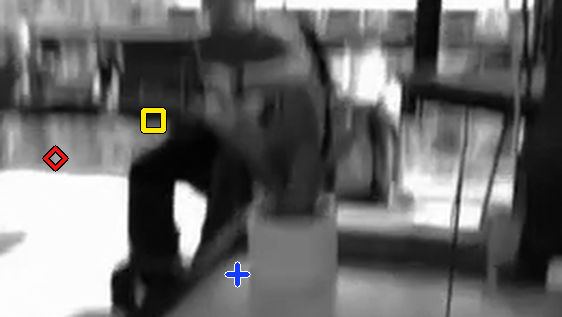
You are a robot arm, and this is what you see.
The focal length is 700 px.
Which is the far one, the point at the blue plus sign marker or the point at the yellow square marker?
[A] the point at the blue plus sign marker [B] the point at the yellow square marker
[B] the point at the yellow square marker
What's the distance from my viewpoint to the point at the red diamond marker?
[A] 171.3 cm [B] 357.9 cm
[B] 357.9 cm
